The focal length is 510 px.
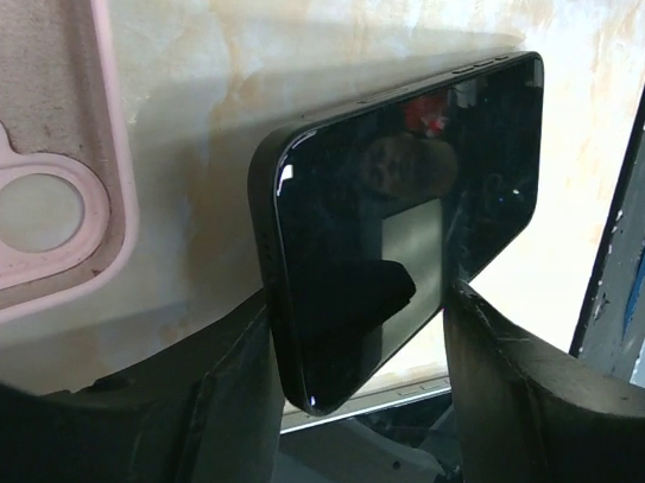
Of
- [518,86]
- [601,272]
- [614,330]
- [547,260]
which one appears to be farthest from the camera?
[614,330]

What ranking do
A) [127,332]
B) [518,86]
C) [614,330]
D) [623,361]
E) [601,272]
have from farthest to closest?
[623,361], [614,330], [601,272], [518,86], [127,332]

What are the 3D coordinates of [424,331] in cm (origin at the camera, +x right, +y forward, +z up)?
(4.2, 20.8, -3.7)

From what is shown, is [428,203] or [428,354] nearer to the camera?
[428,203]

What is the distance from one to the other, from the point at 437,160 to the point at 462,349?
0.186ft

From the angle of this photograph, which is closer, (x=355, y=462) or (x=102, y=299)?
(x=102, y=299)

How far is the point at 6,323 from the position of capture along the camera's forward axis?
4.36 inches

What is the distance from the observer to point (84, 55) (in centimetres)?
10.2

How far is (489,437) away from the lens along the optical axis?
92mm

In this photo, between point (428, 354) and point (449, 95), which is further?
point (428, 354)

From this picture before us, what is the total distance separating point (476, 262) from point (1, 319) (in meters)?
0.139

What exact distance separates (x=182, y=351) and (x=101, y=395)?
0.024 metres

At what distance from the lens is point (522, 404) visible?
72 mm

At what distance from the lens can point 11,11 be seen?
9.3cm

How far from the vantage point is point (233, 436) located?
0.300 ft

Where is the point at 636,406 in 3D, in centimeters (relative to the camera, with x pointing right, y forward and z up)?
(3.9, 6.0, -2.0)

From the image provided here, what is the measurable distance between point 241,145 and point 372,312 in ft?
0.183

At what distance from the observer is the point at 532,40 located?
19.2 centimetres

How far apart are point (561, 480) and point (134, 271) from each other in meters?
0.099

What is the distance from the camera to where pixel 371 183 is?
128 mm

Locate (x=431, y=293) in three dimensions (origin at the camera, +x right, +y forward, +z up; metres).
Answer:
(0.035, 0.160, -0.016)

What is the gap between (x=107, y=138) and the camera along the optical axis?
0.109 m

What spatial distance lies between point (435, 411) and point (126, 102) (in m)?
0.175
